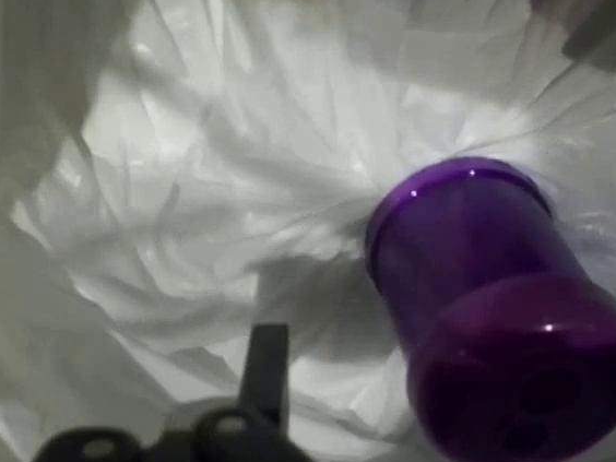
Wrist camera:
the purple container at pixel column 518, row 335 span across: 4 cm
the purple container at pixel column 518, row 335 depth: 15 cm
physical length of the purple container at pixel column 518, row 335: 7 cm
